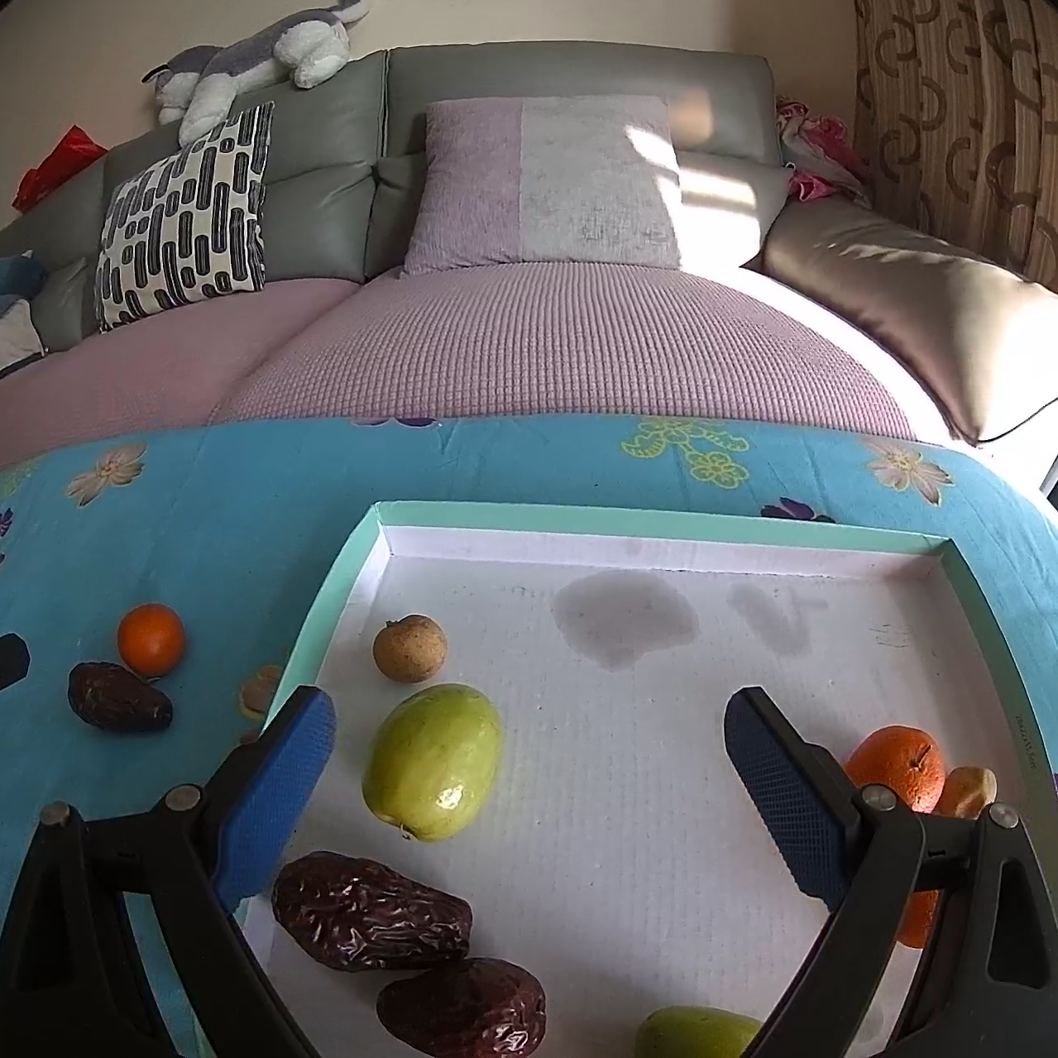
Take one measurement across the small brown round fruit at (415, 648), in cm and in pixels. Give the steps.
Actual size ≈ 2.8 cm
Edge pixels: (374, 662), (446, 638)
Size in pixels = √((446 - 374)² + (662 - 638)²) = 76 px
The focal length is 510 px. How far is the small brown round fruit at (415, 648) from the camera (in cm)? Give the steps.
Depth = focal length · actual size / size in pixels = 510 · 2.8 / 76 = 18.8 cm
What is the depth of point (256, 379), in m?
0.429
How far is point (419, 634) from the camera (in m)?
0.177
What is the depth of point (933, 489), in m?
0.269
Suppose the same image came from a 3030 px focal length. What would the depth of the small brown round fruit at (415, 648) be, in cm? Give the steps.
Depth = focal length · actual size / size in pixels = 3030 · 2.8 / 76 = 111.6 cm
